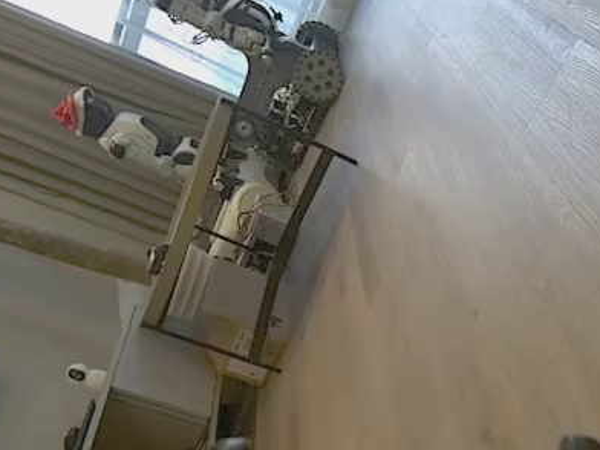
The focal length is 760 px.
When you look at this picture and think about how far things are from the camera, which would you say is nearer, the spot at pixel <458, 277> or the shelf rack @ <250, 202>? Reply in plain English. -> The nearer one is the spot at pixel <458, 277>.
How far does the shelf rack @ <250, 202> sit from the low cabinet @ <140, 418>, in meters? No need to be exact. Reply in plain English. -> I'd say 1.1 m.
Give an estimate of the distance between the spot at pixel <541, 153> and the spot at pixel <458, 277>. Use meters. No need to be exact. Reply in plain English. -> The distance is about 0.3 m.
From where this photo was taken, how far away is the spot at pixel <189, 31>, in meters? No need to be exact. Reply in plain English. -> Depth: 3.8 m.
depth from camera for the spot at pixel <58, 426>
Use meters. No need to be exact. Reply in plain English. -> The camera is 2.7 m from the spot at pixel <58, 426>.
